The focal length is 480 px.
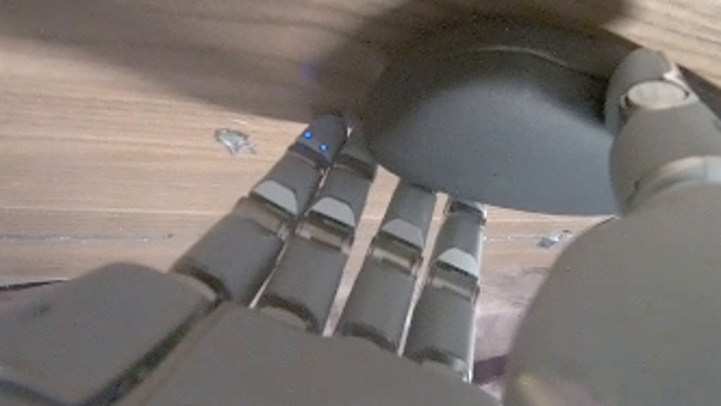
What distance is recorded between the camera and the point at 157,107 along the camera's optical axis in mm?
170

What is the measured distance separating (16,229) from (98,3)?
0.278 metres

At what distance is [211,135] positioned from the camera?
19.5 cm

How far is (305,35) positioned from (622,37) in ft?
0.273

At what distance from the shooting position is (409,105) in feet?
0.400

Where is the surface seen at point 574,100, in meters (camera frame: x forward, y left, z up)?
(0.112, -0.051, 0.022)

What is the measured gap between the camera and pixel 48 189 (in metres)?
0.257

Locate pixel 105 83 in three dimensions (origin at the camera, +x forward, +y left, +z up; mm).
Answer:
(155, 77, 33)

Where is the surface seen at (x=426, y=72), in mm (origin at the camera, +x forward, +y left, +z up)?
(117, -17, 29)

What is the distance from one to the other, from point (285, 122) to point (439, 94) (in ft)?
0.274

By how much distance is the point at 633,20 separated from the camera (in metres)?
0.128

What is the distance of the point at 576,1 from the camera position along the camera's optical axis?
11.9 cm

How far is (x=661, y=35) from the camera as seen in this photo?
13.6cm

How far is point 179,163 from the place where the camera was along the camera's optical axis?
226 mm

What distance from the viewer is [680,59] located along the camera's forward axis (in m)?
0.149
